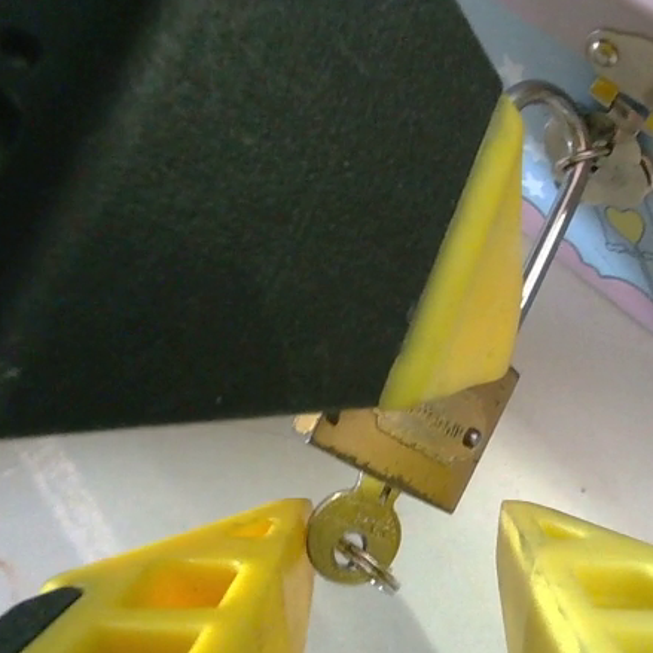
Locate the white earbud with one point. I can't tell, because I don't see any white earbud.
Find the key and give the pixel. (354, 533)
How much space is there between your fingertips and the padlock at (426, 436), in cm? 1.6 cm
